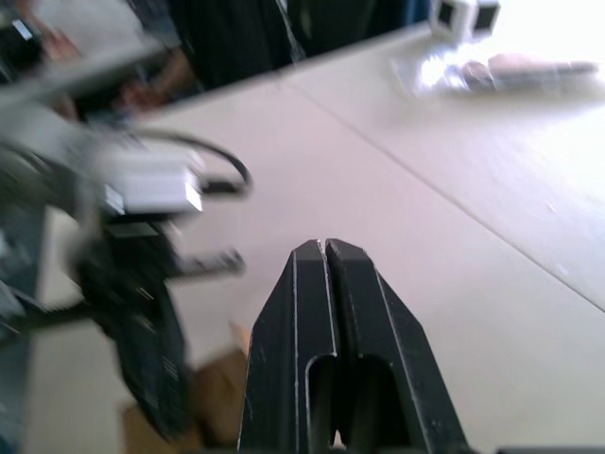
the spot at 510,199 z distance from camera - 337mm.
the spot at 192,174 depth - 193mm.
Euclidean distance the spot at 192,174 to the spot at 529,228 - 273mm.
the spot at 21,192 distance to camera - 222mm.
